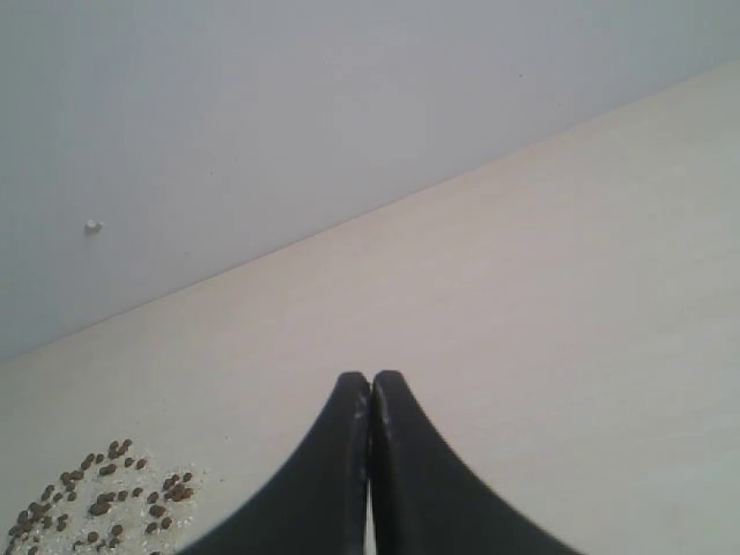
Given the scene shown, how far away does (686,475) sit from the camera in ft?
0.925

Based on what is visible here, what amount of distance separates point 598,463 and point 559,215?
0.858ft

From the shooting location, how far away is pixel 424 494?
0.243 feet

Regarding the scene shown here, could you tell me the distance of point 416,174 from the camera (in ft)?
2.233

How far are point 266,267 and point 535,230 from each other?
13.26 inches

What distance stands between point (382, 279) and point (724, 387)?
0.311 meters

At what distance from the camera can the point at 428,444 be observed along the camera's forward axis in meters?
0.087

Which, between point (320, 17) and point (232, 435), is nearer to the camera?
point (232, 435)

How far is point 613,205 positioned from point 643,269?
0.099 m

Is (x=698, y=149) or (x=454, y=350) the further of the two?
(x=698, y=149)

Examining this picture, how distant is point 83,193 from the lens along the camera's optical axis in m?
0.711

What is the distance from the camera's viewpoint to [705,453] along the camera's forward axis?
0.287m

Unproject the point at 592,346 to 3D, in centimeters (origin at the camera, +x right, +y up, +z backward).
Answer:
(14.7, -5.9, -37.5)

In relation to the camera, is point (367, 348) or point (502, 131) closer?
point (367, 348)

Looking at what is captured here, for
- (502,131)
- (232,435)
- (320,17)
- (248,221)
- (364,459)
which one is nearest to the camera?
(364,459)

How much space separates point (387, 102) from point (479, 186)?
139 millimetres

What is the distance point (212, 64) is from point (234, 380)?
1.121 ft

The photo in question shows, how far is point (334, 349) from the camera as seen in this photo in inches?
19.64

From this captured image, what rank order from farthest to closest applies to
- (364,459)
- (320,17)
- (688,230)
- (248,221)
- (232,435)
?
(248,221), (320,17), (232,435), (688,230), (364,459)

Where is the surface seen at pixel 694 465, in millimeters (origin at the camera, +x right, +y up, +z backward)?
(161, -104, -284)

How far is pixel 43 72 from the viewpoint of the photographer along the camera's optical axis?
2.088ft

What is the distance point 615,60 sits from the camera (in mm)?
612

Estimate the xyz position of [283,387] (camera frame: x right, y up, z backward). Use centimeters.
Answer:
(-7.2, -11.3, -48.6)
